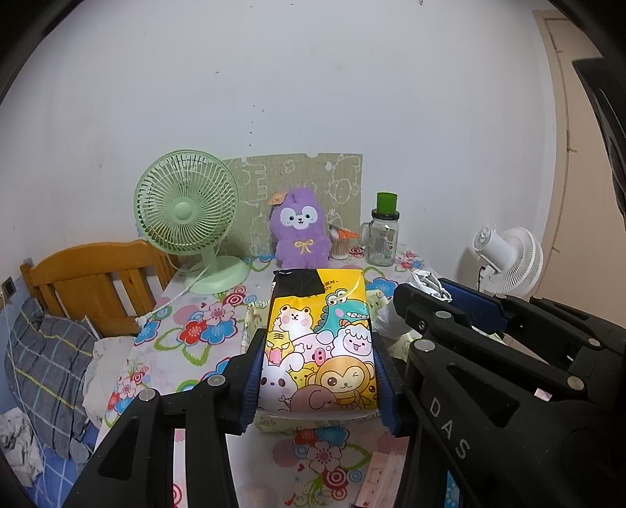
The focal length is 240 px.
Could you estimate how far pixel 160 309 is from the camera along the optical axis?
1.496 feet

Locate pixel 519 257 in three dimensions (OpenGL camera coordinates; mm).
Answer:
(682, 52, -591)

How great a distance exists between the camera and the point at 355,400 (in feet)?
0.279

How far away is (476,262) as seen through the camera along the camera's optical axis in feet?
2.780

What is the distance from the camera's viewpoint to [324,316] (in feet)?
0.350

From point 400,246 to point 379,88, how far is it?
19.28 inches

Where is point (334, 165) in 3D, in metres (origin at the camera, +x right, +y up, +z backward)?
(0.050, 0.291, -0.603)

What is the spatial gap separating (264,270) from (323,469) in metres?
0.484

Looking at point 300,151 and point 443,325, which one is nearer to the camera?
point 443,325

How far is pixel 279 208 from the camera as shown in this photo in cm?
57.6

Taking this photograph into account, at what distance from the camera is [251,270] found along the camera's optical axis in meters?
0.614

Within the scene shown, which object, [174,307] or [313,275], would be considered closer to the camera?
[313,275]

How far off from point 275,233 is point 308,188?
0.152 metres

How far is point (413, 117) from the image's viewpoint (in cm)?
55.6

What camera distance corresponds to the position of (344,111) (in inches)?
20.90

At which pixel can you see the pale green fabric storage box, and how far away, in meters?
[250, 317], 0.305 meters

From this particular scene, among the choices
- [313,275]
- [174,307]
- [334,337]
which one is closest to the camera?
[334,337]

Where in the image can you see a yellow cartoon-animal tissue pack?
(319, 348)

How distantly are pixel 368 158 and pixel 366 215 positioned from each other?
170 mm
